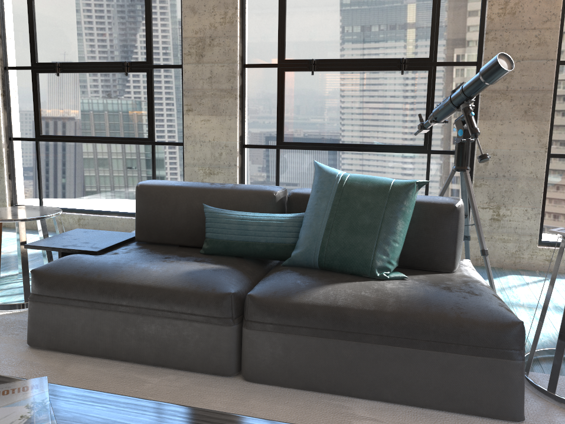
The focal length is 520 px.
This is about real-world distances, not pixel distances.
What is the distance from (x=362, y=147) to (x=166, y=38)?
1816 millimetres

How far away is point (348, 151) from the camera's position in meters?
4.00

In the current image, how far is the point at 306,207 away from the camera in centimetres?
251

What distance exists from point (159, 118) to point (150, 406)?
3.39m

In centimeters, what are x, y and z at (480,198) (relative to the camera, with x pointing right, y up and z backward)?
(142, 9, -374)

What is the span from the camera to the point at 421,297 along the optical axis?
1.94m

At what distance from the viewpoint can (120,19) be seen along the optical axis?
169 inches

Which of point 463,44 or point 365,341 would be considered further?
point 463,44

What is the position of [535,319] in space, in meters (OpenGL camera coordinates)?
(1.34, -0.57, -2.78)

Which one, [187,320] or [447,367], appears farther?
[187,320]

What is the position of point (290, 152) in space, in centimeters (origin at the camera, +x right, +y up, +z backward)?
(7, 47, -411)

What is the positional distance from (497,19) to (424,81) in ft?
2.01

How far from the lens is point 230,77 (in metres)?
4.07

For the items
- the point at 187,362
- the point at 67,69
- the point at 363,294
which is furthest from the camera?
the point at 67,69

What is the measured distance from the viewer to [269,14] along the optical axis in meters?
3.98

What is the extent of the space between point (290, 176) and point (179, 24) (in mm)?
1513

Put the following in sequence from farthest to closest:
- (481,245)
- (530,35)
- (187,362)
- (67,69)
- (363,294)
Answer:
1. (67,69)
2. (530,35)
3. (481,245)
4. (187,362)
5. (363,294)

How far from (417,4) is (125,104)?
2456 mm

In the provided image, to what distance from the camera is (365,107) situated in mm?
3910

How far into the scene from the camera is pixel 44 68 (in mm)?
4549

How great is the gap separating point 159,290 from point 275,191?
764 mm

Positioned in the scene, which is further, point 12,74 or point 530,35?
point 12,74

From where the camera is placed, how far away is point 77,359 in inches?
87.3
